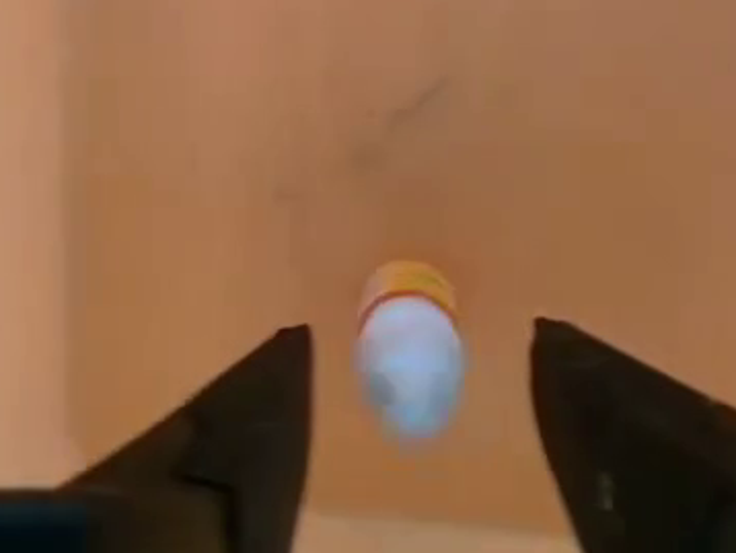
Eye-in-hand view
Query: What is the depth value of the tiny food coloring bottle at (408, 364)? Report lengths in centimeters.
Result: Maybe 9.8 centimeters.
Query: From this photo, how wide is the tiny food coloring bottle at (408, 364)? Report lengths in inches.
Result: It's about 0.6 inches across.
